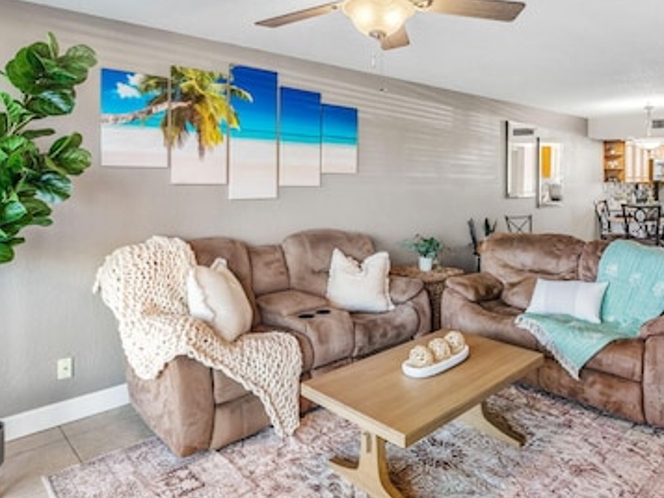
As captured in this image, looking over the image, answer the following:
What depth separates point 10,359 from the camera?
2955 mm

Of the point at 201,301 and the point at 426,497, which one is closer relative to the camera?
the point at 426,497

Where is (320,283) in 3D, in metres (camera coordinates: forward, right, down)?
(3.86, -0.07, 0.24)

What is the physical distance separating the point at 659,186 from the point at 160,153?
8460 mm

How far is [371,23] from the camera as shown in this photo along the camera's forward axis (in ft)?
6.68

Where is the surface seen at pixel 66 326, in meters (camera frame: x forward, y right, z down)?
(3.11, -1.52, 0.43)

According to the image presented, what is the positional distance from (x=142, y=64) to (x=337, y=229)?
1.93 metres

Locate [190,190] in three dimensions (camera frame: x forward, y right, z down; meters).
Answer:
(3.49, -0.95, -0.42)

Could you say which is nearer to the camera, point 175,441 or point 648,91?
point 175,441

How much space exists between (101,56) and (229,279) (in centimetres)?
156

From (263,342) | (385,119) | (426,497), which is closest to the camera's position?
(426,497)

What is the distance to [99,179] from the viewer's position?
3125 mm

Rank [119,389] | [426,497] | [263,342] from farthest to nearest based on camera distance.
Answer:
1. [119,389]
2. [263,342]
3. [426,497]

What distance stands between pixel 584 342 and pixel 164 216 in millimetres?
2724

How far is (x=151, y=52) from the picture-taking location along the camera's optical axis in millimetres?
3265

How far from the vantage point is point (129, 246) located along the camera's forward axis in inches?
122

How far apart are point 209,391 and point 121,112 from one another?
1.78 meters

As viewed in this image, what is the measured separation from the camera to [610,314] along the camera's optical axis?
313 centimetres

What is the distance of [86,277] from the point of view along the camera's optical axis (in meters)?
3.13

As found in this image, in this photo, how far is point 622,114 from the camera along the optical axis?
679cm

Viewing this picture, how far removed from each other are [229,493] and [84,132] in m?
2.17

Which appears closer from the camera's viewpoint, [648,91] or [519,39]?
[519,39]

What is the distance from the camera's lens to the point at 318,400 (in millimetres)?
2235
